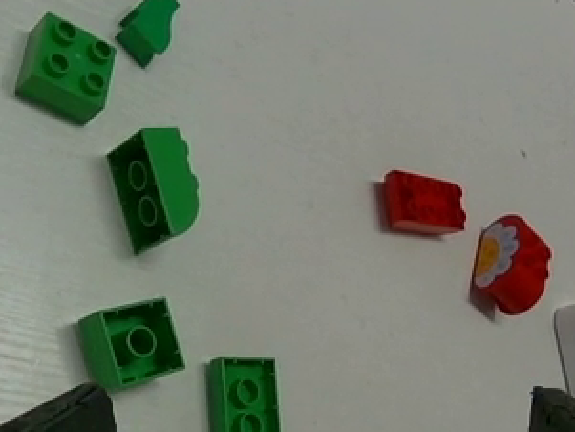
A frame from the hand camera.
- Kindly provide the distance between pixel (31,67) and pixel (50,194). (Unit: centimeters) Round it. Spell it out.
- five centimetres
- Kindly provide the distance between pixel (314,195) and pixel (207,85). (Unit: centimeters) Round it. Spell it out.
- eight centimetres
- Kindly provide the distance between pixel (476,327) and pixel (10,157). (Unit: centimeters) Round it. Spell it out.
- thirty-one centimetres
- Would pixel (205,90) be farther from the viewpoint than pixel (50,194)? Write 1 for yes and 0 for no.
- 1
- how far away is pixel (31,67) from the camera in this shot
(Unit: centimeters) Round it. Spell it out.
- thirty-two centimetres
